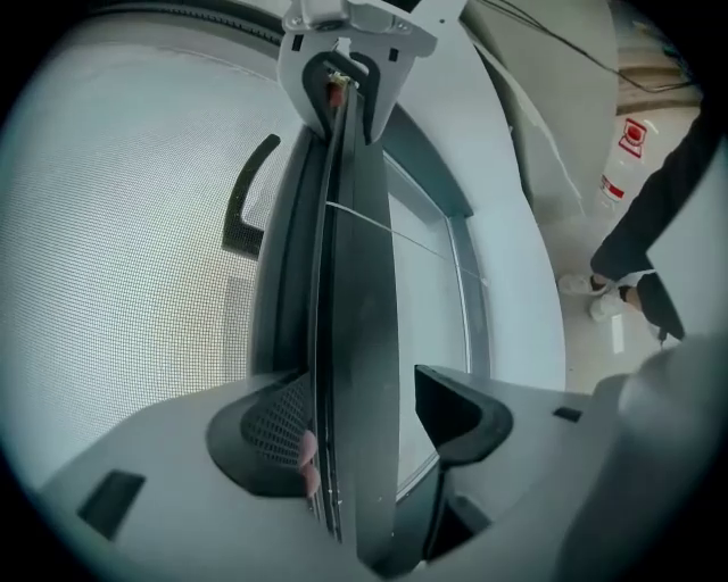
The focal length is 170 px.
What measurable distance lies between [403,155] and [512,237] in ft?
1.80

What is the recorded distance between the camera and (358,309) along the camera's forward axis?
0.433 ft

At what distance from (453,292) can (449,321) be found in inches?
4.98

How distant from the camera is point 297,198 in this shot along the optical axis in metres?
0.10

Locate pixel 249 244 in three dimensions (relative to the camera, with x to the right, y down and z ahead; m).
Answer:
(-0.094, -0.035, 0.124)

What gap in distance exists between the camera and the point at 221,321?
119mm

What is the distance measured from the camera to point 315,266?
4.18 inches

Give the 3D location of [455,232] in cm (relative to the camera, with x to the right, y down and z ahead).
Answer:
(41.6, -25.3, 71.4)

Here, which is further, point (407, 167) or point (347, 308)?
point (407, 167)

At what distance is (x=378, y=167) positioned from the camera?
0.556 ft

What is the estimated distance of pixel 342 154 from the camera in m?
0.15

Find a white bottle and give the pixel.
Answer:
(628, 160)

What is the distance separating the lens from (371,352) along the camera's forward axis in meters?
0.14

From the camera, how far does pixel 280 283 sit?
93 mm

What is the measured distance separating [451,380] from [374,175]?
183 millimetres

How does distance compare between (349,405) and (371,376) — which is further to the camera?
(371,376)

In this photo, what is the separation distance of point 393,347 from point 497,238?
0.76 metres

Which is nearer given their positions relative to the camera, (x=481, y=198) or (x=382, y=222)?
(x=382, y=222)

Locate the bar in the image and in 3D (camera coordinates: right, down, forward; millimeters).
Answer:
(358, 283), at (-5, -3, 138)
